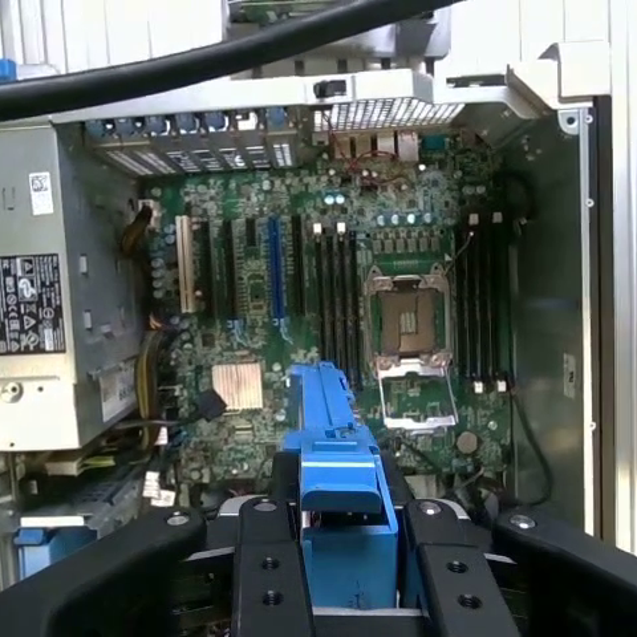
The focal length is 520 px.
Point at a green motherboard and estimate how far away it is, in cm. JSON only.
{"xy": [275, 262], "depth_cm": 47.0}
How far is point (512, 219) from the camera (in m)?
0.45
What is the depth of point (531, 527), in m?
0.10
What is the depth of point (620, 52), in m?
0.47
